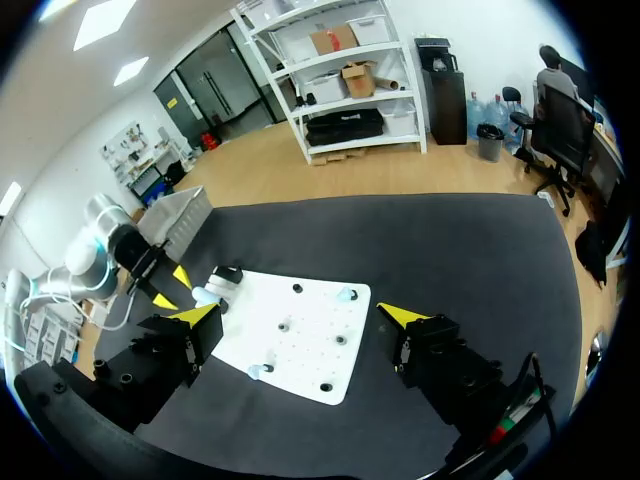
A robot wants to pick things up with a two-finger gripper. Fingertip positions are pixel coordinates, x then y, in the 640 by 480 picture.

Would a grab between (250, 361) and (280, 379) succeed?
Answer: Yes

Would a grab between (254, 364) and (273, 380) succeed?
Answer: Yes

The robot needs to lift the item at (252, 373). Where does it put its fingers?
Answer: [[262, 385], [264, 358]]

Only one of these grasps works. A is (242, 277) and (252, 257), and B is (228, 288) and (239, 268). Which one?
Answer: B

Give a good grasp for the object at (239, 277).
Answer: [[227, 291], [241, 266]]

